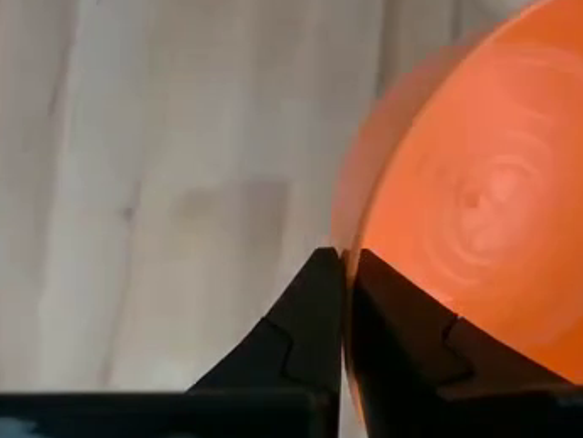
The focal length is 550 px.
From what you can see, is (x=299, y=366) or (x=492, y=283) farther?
(x=492, y=283)

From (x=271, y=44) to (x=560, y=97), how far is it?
20.9 cm

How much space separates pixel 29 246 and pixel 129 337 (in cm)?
7.7

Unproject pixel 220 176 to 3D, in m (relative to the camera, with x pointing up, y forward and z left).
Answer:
(0.025, 0.325, 0.041)

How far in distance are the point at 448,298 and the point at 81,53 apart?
258 millimetres

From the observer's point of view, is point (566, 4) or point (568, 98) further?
point (568, 98)

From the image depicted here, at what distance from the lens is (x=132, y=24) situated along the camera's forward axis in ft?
1.031

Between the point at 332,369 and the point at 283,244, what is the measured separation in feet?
0.878

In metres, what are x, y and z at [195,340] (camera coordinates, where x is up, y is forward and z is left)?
(-0.071, 0.331, 0.057)

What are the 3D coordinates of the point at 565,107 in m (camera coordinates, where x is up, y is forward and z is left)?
(0.030, 0.144, -0.073)

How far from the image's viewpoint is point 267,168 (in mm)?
326

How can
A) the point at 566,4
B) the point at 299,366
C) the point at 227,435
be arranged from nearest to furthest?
the point at 227,435 → the point at 299,366 → the point at 566,4

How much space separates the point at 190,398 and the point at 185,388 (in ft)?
1.029

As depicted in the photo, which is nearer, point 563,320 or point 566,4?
point 566,4

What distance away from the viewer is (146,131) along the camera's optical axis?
31.9cm

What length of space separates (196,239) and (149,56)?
0.110 metres

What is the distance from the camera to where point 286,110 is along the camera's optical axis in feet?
1.065

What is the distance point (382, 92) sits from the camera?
327mm

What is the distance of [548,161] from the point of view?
0.149m

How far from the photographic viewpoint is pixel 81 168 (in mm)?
318

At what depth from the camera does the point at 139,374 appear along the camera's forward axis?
12.95 inches

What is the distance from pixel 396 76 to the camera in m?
0.327

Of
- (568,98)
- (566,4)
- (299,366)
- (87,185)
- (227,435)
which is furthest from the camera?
(87,185)
